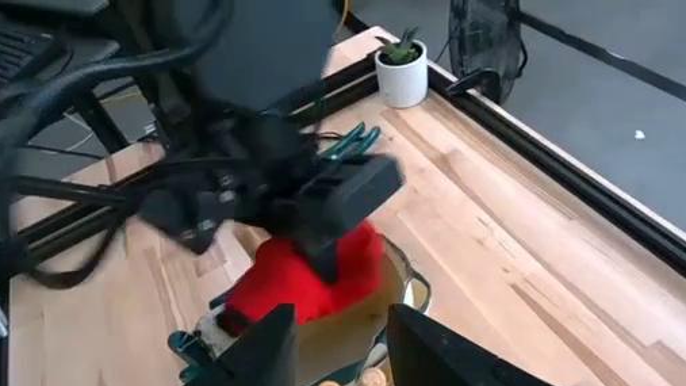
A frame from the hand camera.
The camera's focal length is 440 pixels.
Operator: What's the fingertip-to-target distance if the target is the soft red glove? A rough figure will do. Tell me briefly.
Robot: Straight-line range from the fingertips to the soft red glove: 19 centimeters.
